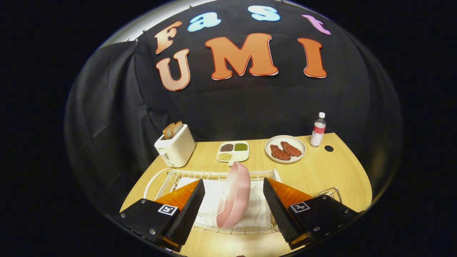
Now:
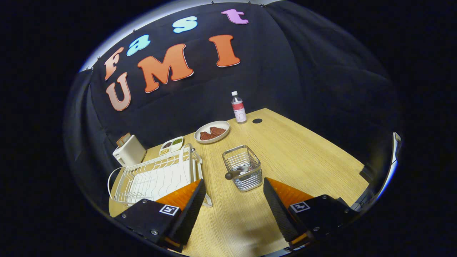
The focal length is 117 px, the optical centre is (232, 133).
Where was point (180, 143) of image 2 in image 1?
[245, 152]
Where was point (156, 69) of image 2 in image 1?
[231, 55]
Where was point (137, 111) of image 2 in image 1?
[195, 96]
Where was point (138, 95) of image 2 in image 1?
[201, 79]
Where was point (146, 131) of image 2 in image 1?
[199, 121]
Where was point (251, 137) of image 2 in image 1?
[324, 168]
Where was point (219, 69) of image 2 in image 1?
[304, 77]
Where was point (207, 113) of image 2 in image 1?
[278, 123]
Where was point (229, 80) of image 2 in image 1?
[312, 94]
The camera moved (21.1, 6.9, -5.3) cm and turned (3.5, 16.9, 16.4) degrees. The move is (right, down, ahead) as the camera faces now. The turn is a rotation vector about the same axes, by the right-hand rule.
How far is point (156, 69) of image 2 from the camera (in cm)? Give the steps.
Same point in image 1: (231, 55)
Lens distortion: too large to triangulate
Depth by eye ~ 50.8 cm
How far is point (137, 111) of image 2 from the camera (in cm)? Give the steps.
Same point in image 1: (195, 96)
Lens distortion: too large to triangulate
Depth by eye ~ 60.4 cm
